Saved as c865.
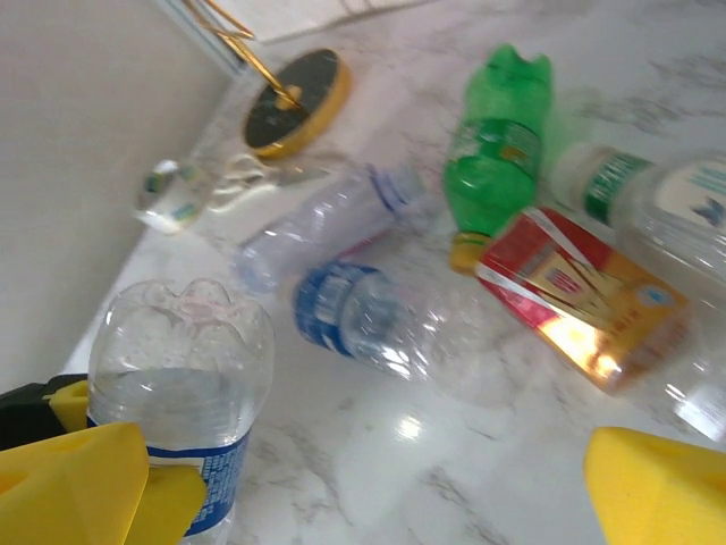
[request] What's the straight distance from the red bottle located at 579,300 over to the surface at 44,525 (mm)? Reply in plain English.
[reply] Measured point to point, the red bottle located at 579,300 and the surface at 44,525 are 208 millimetres apart.
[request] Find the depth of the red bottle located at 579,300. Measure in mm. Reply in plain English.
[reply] The depth of the red bottle located at 579,300 is 208 millimetres.
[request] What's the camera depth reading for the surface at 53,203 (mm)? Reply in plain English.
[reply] Measured from the camera, the surface at 53,203 is 614 millimetres away.
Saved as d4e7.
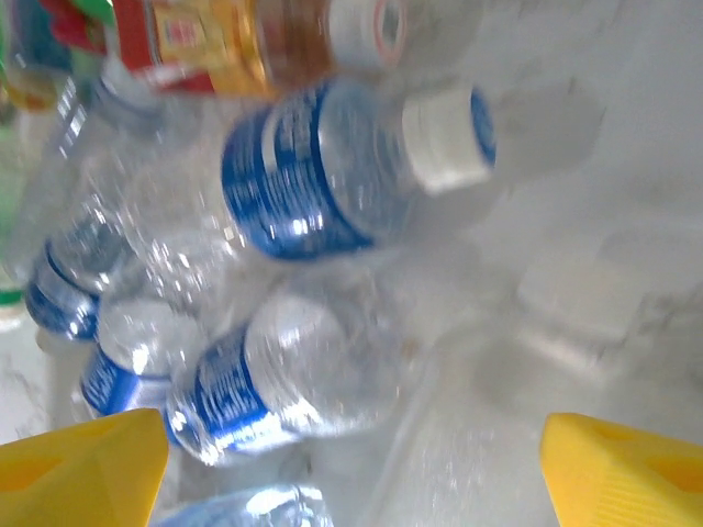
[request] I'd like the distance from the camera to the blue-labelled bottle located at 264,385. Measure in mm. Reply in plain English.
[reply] The depth of the blue-labelled bottle located at 264,385 is 151 millimetres.
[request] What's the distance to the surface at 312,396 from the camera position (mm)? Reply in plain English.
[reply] The camera sees the surface at 312,396 at a depth of 140 millimetres.
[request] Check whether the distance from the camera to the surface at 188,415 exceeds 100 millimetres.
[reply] yep
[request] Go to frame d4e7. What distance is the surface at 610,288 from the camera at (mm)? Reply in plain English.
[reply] The scene depth at the surface at 610,288 is 144 millimetres.
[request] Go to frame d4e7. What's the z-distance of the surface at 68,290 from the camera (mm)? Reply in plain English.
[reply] The estimated depth of the surface at 68,290 from the camera is 237 millimetres.
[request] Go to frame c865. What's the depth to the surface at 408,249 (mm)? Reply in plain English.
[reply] The surface at 408,249 sits 356 millimetres from the camera.
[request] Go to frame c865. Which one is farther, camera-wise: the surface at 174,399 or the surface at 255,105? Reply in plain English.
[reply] Comparing how far the surface at 174,399 and the surface at 255,105 are from the camera, the farther is the surface at 255,105.
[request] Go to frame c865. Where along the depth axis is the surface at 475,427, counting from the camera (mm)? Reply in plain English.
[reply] Looking through the camera, the surface at 475,427 is about 267 millimetres away.
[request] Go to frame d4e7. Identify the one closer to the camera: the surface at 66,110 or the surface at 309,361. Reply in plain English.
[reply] Of the surface at 66,110 and the surface at 309,361, the shallower in depth is the surface at 309,361.
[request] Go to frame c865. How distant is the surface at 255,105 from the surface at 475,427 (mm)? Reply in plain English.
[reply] The distance of the surface at 475,427 from the surface at 255,105 is about 488 millimetres.
